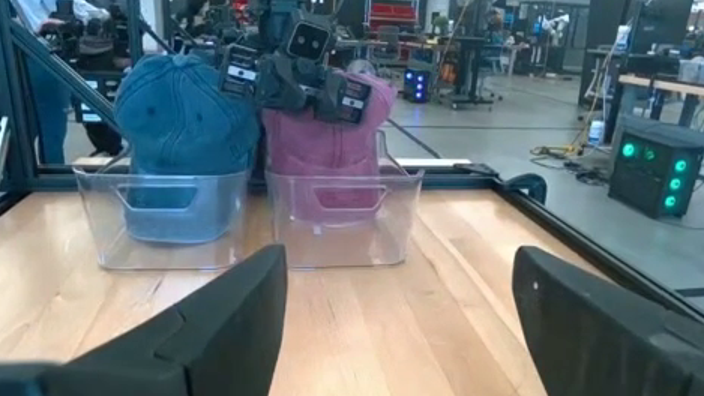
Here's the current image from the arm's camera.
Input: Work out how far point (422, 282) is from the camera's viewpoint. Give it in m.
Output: 0.517 m
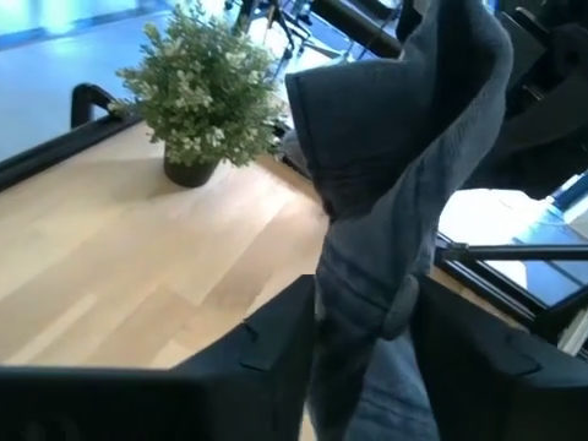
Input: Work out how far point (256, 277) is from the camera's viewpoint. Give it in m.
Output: 0.505 m
